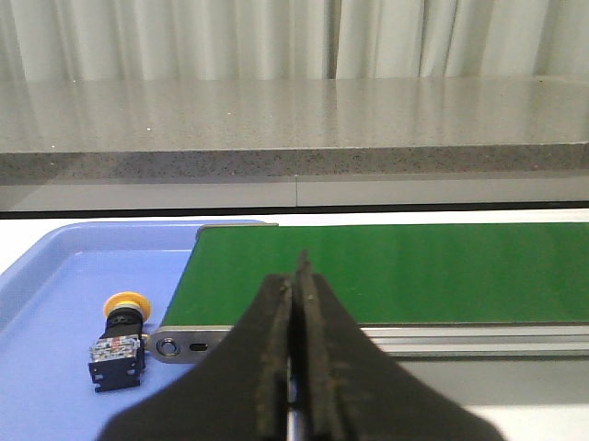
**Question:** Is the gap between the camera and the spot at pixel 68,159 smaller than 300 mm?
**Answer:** Nope

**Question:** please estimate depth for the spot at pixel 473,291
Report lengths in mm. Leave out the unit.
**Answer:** 333

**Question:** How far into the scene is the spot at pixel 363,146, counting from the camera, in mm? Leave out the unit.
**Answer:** 587

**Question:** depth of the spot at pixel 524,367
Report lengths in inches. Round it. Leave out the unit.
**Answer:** 14

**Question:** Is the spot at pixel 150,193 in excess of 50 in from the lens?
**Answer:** Nope

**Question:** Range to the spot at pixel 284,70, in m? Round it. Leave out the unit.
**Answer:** 1.11

